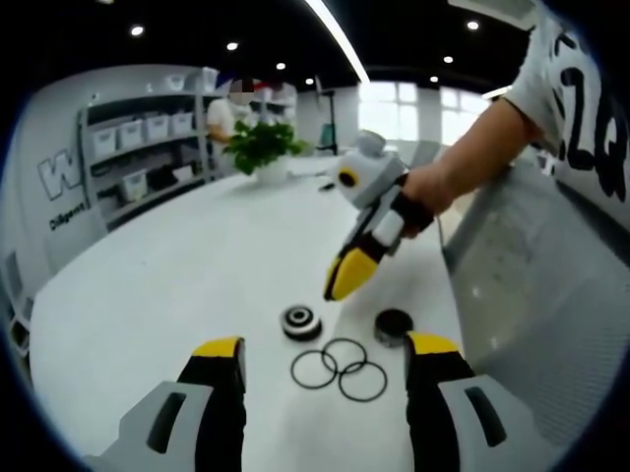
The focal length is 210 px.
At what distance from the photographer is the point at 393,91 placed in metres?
3.714

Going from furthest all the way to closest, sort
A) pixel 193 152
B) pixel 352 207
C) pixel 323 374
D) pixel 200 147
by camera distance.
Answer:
pixel 193 152 > pixel 200 147 > pixel 352 207 > pixel 323 374

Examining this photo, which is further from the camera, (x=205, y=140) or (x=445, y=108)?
(x=445, y=108)

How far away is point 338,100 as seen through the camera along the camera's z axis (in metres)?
4.144

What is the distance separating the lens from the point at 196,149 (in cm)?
236.5

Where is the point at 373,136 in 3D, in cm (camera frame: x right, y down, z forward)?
(6.1, -12.3, 21.8)

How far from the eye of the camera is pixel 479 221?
0.269 metres

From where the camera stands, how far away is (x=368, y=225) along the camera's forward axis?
0.683 ft

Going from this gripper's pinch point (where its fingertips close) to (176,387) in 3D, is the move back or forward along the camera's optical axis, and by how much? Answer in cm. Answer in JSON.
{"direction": "back", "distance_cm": 6.8}

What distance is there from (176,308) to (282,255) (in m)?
0.199

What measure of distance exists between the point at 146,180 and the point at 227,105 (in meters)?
1.215

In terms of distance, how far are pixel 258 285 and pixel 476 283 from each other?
0.318 meters

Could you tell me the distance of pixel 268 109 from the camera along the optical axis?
3357mm

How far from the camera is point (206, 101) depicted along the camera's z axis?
6.519 ft

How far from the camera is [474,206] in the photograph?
0.283 metres

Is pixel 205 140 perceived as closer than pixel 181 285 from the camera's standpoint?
No

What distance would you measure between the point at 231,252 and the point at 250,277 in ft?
0.337

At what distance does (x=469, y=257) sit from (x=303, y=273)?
0.268 m

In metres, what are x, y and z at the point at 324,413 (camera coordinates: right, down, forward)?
(0.003, 0.142, 0.130)

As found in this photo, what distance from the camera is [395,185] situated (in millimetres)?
217

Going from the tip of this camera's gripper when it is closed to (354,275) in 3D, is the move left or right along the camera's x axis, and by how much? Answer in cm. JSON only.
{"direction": "right", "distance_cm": 2.7}

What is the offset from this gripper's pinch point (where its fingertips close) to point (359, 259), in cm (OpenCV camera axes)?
(3.1, -4.2, 7.2)

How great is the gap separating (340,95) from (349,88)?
1.053 ft

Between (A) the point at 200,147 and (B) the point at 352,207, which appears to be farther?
(A) the point at 200,147

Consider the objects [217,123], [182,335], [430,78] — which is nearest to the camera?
[182,335]

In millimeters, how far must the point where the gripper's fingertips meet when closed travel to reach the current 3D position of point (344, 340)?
98

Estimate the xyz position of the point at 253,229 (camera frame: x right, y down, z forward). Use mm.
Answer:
(-156, -27, 464)
